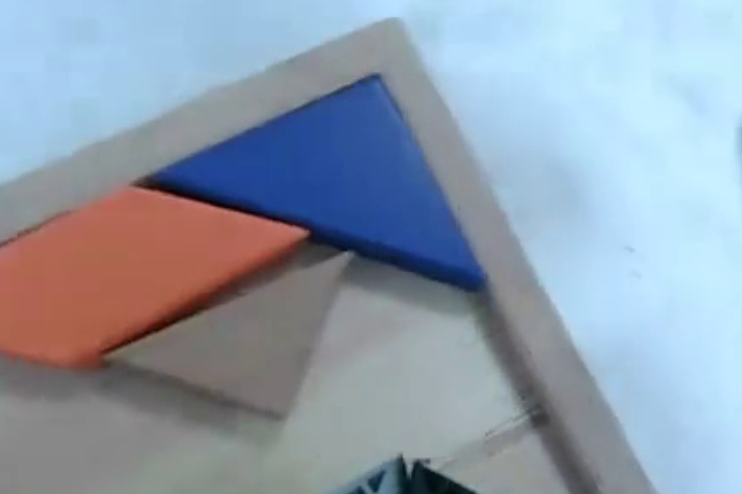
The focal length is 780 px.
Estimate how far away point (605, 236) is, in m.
0.171
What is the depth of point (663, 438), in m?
0.166
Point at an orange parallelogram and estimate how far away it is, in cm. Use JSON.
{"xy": [97, 271], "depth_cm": 14.0}
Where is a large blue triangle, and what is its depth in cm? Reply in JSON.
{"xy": [336, 174], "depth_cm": 15.1}
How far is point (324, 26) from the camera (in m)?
0.165
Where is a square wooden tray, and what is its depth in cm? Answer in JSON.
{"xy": [536, 334], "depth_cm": 15.6}
